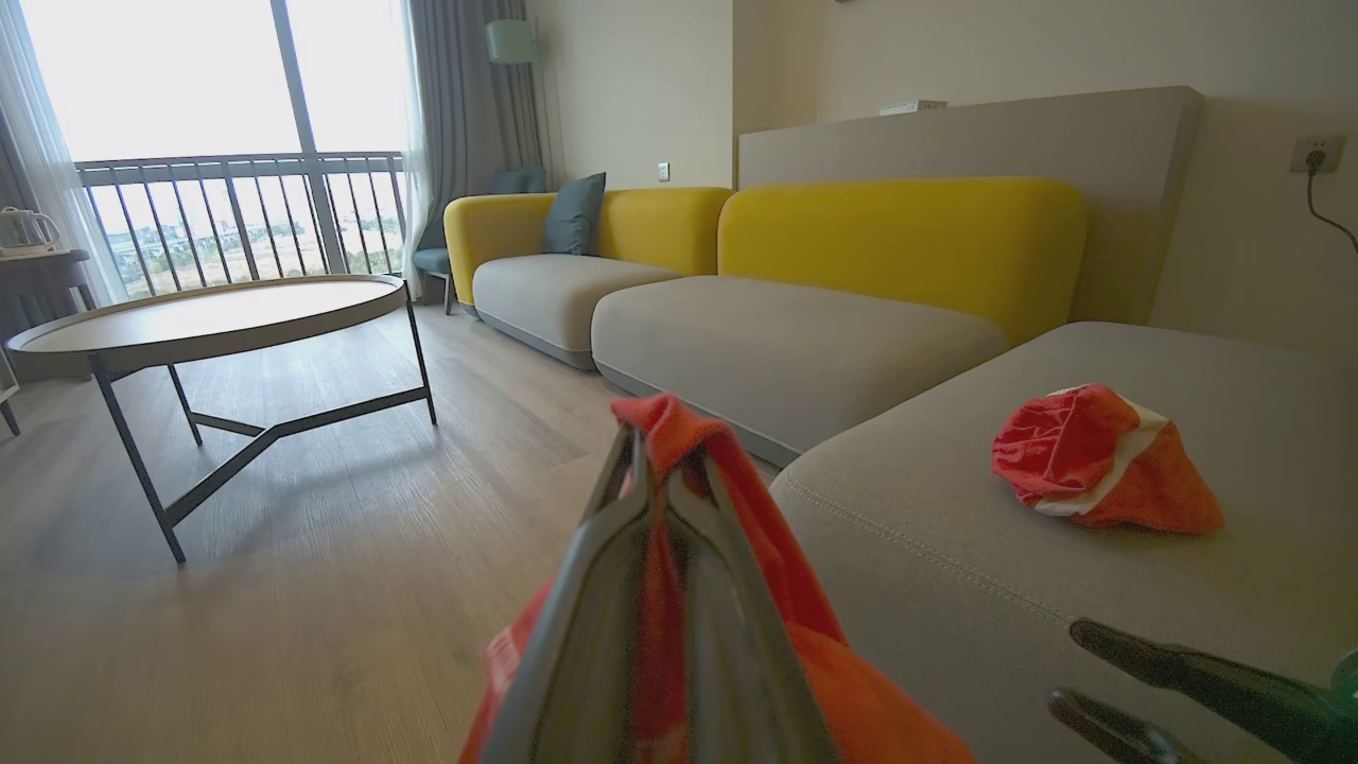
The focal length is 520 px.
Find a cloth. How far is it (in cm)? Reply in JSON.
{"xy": [1096, 468], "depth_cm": 43.3}
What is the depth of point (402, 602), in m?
0.911
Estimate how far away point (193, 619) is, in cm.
87.8
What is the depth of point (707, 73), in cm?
217.7
